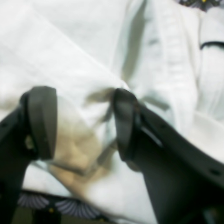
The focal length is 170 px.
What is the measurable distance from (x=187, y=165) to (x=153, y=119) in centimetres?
2.5

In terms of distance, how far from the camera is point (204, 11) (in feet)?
0.457

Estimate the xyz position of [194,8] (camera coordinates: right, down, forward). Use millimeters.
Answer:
(59, -76, 138)

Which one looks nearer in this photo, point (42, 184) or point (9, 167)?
point (9, 167)

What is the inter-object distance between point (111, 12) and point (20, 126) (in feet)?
0.335

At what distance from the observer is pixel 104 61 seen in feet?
0.419

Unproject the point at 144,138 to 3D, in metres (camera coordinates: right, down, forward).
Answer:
(0.014, 0.012, 0.081)

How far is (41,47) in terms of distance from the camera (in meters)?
0.119

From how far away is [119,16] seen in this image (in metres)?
0.127

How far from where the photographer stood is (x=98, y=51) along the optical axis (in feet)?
0.417

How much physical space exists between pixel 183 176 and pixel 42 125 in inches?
2.38

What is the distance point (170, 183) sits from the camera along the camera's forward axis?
7.1cm

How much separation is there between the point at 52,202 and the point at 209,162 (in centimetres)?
10.6

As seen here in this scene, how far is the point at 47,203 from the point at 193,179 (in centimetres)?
10.4

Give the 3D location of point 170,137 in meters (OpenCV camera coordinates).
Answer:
(0.023, 0.010, 0.074)

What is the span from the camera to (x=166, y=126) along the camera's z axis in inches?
3.14

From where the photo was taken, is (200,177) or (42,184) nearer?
(200,177)

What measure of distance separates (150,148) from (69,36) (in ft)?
0.320

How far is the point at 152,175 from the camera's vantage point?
0.081 m

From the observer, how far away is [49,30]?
0.396 ft
